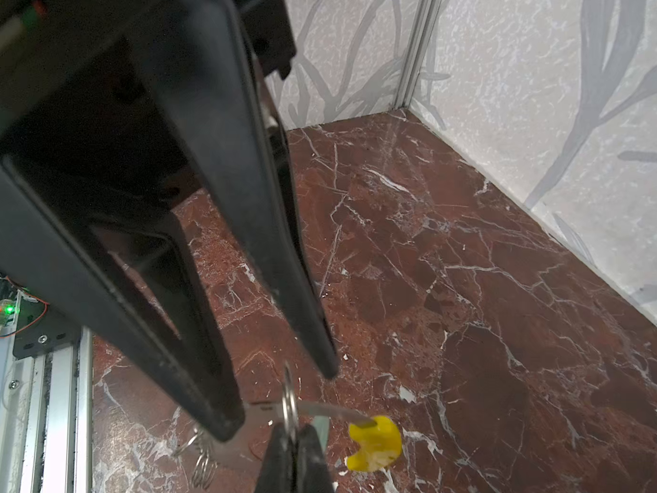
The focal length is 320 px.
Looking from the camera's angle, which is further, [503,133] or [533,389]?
[503,133]

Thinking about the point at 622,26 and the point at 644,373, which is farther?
the point at 622,26

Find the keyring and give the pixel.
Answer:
(288, 387)

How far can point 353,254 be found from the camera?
505 mm

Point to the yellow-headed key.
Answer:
[338,412]

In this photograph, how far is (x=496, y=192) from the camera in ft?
2.113

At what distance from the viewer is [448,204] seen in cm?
60.8

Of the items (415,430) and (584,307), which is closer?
(415,430)

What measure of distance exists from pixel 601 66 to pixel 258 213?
64.5 centimetres

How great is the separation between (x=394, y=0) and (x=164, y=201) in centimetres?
76.6

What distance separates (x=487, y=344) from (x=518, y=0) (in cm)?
53.3

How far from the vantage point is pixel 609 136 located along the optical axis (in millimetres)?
528

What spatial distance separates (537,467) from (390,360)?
168 millimetres

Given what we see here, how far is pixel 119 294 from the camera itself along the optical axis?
0.066 m

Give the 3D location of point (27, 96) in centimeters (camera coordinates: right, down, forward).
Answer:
(-6.0, -2.8, 5.7)

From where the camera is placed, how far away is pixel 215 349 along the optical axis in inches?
3.66

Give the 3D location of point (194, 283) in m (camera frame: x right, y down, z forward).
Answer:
(-0.046, 0.012, 0.104)

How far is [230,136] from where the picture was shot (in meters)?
0.063

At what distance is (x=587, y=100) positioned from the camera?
0.540 m
